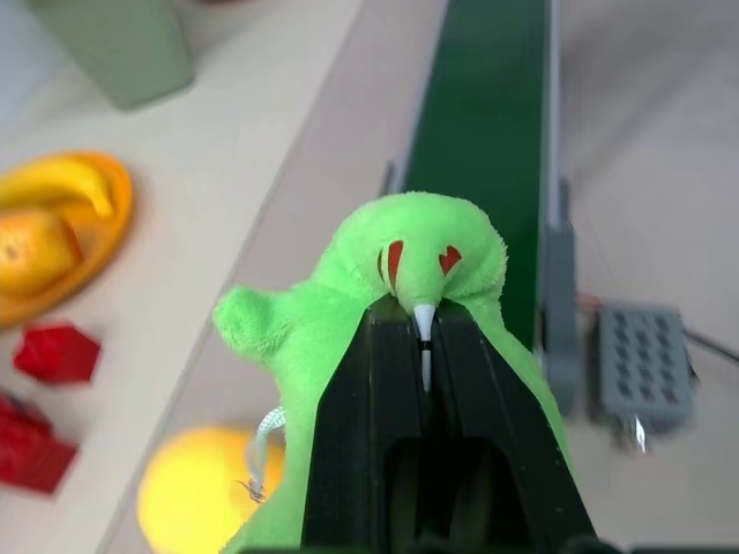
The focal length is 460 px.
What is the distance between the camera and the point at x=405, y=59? 469 millimeters.
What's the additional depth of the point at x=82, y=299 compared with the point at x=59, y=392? 47 millimeters.
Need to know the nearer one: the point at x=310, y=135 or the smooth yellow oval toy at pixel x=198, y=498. The smooth yellow oval toy at pixel x=198, y=498.
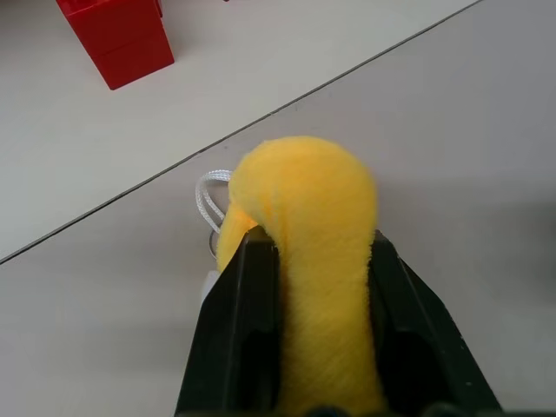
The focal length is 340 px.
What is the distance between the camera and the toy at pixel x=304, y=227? 74 millimeters.
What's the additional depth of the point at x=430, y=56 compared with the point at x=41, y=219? 34 millimeters.
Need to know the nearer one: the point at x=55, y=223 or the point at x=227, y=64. The point at x=55, y=223.
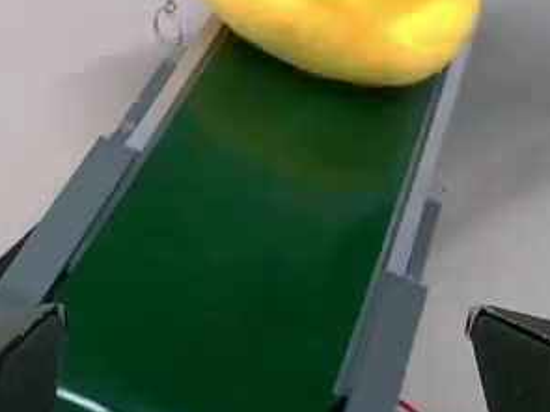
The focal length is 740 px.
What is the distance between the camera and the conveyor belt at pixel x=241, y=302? 208 millimeters.
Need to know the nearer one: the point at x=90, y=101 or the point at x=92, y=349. The point at x=92, y=349.
